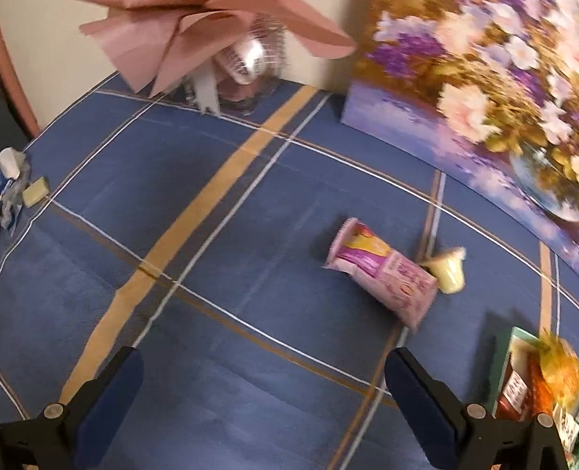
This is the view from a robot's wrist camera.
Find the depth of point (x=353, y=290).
about 0.256 metres

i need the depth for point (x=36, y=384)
about 0.169 metres

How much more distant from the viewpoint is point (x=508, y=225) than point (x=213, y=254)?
about 0.061 metres

